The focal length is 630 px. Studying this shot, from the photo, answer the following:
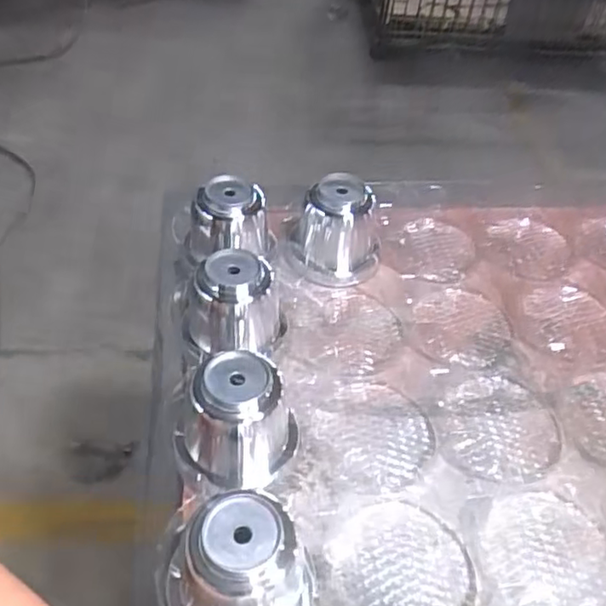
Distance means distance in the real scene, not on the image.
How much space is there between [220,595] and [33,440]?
108.6 centimetres

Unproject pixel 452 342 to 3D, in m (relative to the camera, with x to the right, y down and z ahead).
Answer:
(0.136, 0.036, 0.567)

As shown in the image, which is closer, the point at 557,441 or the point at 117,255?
the point at 557,441

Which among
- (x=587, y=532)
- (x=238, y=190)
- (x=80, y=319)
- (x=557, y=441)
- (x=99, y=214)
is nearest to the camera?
(x=587, y=532)

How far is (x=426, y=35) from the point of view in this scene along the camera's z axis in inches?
102.41

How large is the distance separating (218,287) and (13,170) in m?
1.825

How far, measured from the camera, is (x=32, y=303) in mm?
1591

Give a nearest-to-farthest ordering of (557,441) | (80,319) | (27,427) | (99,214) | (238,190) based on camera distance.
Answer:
(557,441) → (238,190) → (27,427) → (80,319) → (99,214)

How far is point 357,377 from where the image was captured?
1.752 feet

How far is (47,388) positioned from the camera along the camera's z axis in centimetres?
136.8

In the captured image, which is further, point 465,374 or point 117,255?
point 117,255

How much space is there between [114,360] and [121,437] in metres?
0.195

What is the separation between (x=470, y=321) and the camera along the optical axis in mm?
592

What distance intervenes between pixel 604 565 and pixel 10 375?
1287 millimetres

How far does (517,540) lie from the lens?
442 mm

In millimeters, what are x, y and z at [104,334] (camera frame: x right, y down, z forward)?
(-491, 77, 1547)

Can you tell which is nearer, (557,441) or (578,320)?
(557,441)

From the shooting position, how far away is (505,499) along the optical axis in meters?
0.464

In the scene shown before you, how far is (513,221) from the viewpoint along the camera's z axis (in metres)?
0.694

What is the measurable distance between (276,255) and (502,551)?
33.4 centimetres

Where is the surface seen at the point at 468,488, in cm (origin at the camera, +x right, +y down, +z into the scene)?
(12.4, 13.9, 46.8)

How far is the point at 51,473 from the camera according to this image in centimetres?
122.4

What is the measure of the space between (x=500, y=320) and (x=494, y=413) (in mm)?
113
